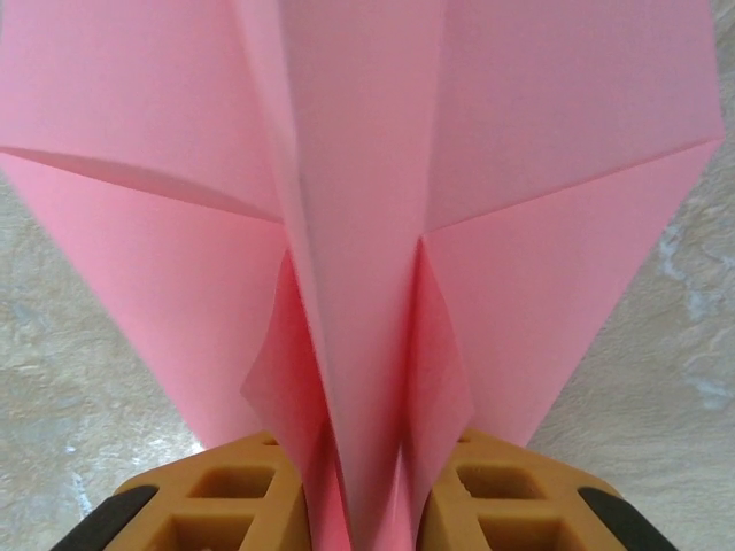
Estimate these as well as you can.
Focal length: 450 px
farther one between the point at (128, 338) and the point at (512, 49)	The point at (128, 338).
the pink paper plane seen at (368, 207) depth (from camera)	2.9 inches.
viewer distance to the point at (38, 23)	3.1 inches.
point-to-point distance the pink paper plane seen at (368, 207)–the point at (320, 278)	0.5 inches.
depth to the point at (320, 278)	2.9 inches.
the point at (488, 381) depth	3.5 inches.
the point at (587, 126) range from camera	3.0 inches.
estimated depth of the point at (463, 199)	3.2 inches.
